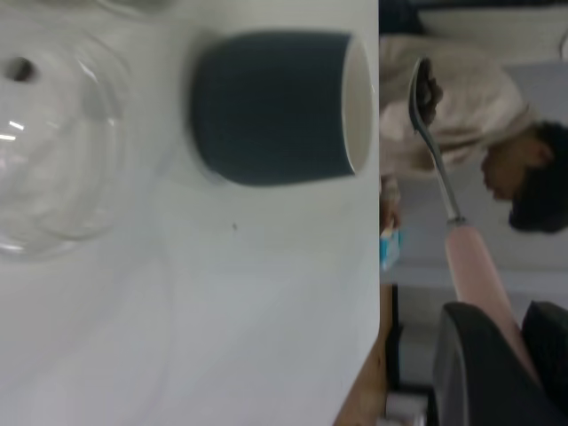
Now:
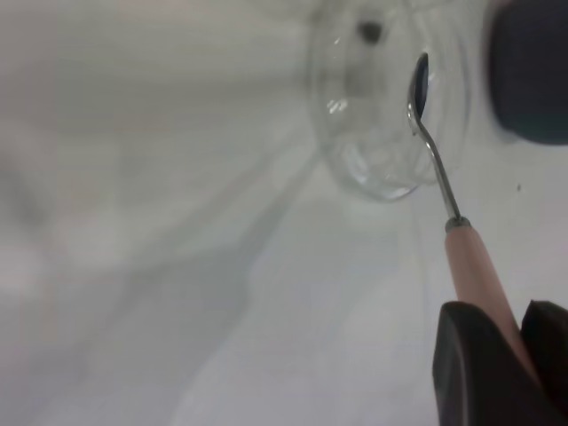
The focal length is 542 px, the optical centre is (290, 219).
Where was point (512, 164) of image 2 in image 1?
[225, 204]
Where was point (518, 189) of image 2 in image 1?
[234, 228]
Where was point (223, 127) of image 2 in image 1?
out of view
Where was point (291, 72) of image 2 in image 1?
out of view
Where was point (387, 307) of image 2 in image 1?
[58, 374]
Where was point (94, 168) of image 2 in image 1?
out of view
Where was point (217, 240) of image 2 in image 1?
out of view
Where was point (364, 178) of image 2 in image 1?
[13, 233]
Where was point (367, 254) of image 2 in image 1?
[24, 319]
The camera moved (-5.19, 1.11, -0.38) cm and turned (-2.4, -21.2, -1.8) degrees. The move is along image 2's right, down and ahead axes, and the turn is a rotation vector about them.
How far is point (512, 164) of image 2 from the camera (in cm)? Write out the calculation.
Same point in image 1: (225, 204)
Lens distortion: small
Without the rotation = (225, 204) rotated by (2.4, 21.2, 1.8) degrees = (430, 181)
Shift in x = 430 - 512 = -82 px
Pixels from centre = 430 - 290 = 140 px
Depth = (focal length · move right - pixels from centre · move ahead) / shift = (542 · (-5.19) - 140 · (-0.38)) / (-82) = (-2812.98 - (-53.2)) / (-82) = -2759.78 / (-82) = 33.7 cm
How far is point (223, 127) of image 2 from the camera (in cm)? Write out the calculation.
Same point in image 1: out of view, so can't triangulate
Depth by eye ≈ 16.6 cm
